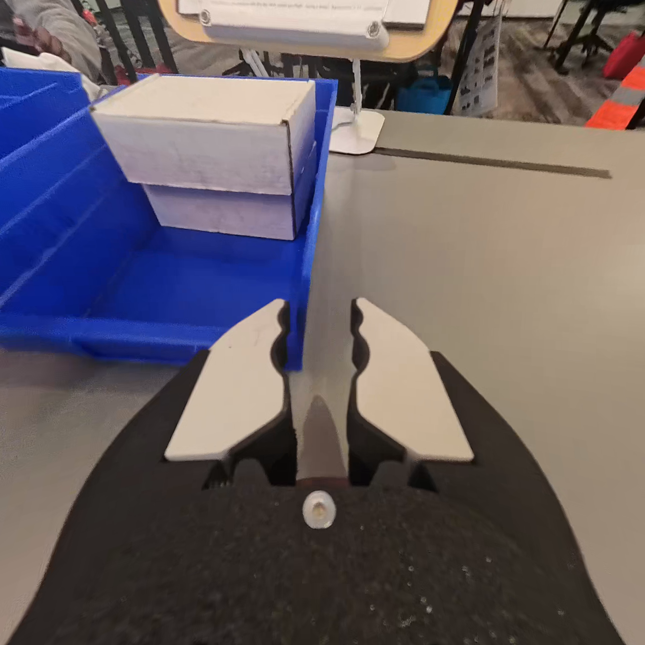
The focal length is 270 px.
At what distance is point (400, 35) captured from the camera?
0.954 feet

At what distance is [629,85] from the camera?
115.7cm

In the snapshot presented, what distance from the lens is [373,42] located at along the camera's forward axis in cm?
28.6

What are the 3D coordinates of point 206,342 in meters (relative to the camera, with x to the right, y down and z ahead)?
(-0.066, 0.011, 0.153)

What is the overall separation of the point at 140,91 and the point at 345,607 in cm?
34.3

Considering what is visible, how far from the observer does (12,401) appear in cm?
19.0

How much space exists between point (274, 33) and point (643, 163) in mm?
532

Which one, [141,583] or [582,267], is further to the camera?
[582,267]

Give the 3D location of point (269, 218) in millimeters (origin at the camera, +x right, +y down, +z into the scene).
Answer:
(-52, -103, 268)

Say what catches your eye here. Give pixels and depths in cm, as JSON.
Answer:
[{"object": "blue bin", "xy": [70, 216], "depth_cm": 21.7}, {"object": "grey table", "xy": [488, 261], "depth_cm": 27.4}, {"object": "white stand", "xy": [352, 132], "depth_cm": 43.9}, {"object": "top box", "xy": [206, 139], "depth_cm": 20.8}]

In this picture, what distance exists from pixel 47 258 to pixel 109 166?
0.10 m

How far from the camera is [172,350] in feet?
0.54

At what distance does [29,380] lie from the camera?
0.20m

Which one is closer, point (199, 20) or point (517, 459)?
point (517, 459)

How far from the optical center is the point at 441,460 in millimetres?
61

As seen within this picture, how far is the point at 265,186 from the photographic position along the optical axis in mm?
231

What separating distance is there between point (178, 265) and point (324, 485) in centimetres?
23.5
